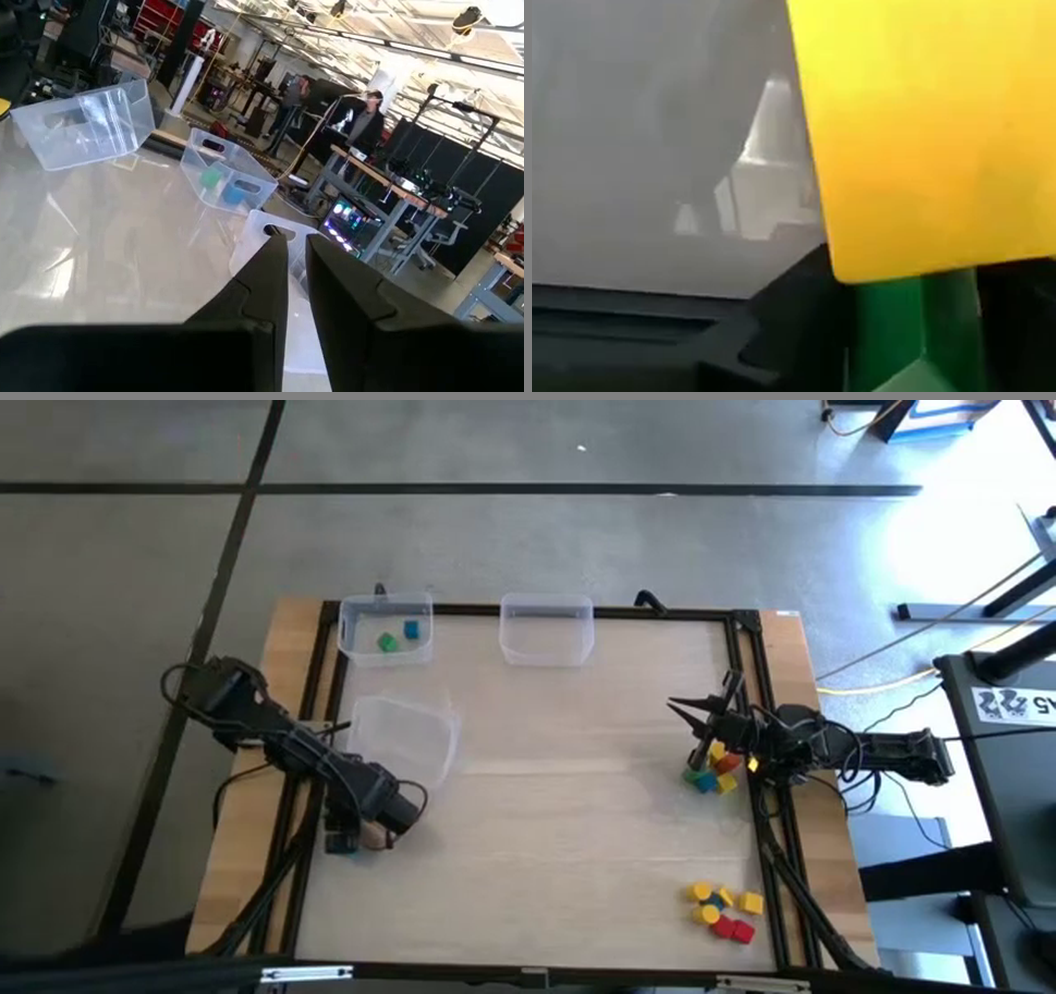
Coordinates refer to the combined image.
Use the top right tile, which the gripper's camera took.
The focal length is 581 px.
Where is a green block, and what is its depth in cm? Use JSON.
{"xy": [919, 343], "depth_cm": 7.4}
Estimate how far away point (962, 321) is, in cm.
8.2
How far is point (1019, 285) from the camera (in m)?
0.08
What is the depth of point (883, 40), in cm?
6.1
